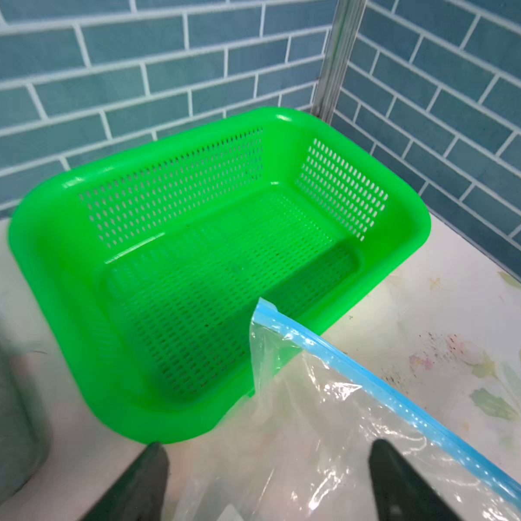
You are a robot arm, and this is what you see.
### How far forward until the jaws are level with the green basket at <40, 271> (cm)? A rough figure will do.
14 cm

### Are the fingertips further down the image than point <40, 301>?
yes

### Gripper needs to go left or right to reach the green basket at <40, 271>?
left

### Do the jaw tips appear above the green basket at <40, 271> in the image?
no

